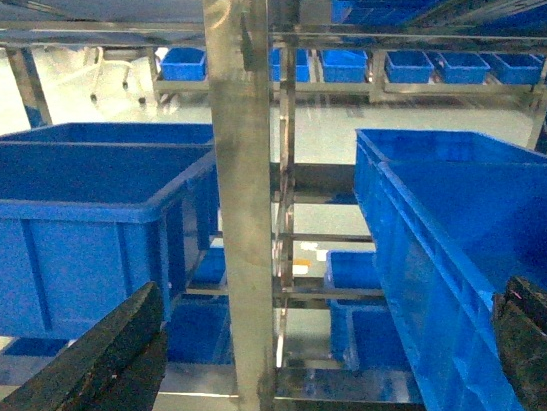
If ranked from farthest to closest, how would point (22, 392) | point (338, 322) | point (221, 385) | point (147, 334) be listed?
point (338, 322), point (221, 385), point (147, 334), point (22, 392)

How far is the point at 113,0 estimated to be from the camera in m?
0.345

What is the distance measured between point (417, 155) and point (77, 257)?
889 mm

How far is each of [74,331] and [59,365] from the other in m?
0.466

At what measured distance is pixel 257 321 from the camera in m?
0.353

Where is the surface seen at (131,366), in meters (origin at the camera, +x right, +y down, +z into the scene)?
(-0.030, 0.034, 0.087)

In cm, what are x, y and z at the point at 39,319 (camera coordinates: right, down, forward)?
(-26.3, 12.9, 47.2)

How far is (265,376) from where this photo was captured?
392 millimetres

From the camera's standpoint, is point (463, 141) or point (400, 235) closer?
point (400, 235)

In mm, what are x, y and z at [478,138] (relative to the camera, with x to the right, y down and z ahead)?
(527, -173, 1009)

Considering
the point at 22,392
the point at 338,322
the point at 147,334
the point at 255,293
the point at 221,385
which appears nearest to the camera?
the point at 22,392

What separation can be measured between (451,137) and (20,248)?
3.278ft

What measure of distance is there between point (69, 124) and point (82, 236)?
2.610 feet

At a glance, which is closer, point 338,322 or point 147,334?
point 147,334

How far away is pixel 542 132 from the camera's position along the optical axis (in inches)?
38.27

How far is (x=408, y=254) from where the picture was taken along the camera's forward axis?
46.4 cm

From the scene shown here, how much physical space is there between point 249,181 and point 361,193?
0.684 metres

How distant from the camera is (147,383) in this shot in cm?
9.3

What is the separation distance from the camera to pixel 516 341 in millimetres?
89

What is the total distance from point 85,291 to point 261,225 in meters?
0.267

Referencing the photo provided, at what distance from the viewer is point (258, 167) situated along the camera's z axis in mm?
280

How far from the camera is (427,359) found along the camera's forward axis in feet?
1.267
